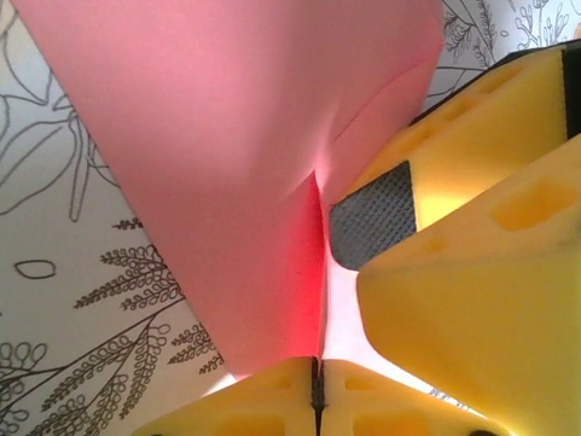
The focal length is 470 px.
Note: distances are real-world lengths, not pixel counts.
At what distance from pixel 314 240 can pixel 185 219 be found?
3.5 cm

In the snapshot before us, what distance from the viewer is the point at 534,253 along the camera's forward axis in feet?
0.172

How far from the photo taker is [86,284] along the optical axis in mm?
76

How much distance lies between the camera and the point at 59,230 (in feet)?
0.236

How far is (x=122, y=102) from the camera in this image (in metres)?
0.075

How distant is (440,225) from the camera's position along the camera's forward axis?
0.234 feet

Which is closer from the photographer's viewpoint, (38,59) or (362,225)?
(38,59)

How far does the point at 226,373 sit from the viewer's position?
9.9 cm

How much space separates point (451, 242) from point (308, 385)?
0.110 feet

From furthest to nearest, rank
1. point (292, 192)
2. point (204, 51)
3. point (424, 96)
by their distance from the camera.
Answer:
point (424, 96)
point (292, 192)
point (204, 51)

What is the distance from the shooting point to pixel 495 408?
0.210 feet

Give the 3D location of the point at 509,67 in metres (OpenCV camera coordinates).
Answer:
(0.052, -0.036, 0.110)

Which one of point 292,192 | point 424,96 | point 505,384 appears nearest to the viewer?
point 505,384

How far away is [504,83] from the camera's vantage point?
0.343 feet

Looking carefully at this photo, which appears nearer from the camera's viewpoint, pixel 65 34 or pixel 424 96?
pixel 65 34

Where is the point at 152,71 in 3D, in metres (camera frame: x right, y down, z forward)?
(-0.022, -0.024, 0.077)

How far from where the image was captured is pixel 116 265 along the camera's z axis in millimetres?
79

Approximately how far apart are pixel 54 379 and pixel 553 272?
73 millimetres

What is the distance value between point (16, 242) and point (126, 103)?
2.6 cm

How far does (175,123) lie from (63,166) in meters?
0.020

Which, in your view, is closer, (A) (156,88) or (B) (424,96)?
(A) (156,88)

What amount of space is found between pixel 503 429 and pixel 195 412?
0.044m

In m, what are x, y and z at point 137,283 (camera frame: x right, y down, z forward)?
(-0.026, 0.011, 0.082)
